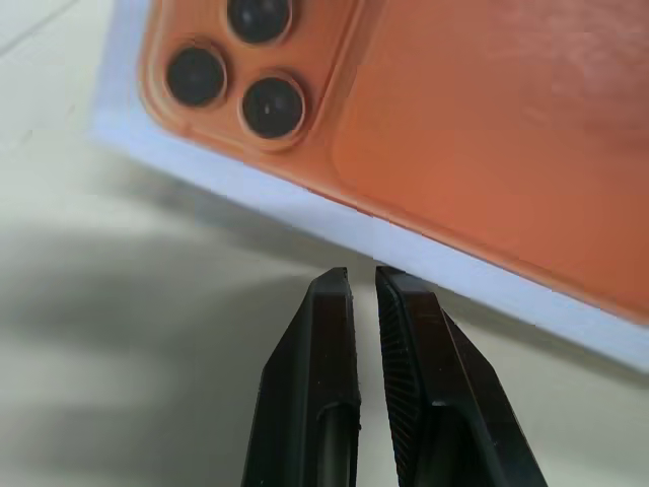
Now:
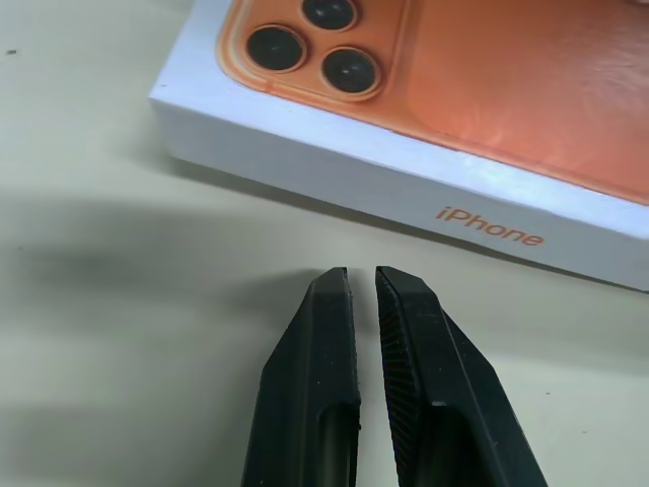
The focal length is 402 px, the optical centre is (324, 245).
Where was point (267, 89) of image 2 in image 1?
moved
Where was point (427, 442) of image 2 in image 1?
on the gripper
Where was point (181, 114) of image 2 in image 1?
moved
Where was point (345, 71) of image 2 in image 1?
moved
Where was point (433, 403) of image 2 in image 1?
on the gripper
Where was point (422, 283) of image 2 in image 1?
on the gripper
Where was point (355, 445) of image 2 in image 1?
on the gripper
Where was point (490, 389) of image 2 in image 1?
on the gripper
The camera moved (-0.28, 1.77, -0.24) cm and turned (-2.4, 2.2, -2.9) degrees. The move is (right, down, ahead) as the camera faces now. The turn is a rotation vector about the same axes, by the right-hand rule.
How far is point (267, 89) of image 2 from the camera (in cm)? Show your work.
Match in image 1: it moved, so can't triangulate
Depth ~ 8.5 cm
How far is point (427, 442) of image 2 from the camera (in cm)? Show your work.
Match in image 1: it moves with the camera, so can't triangulate
Depth ~ 6.1 cm
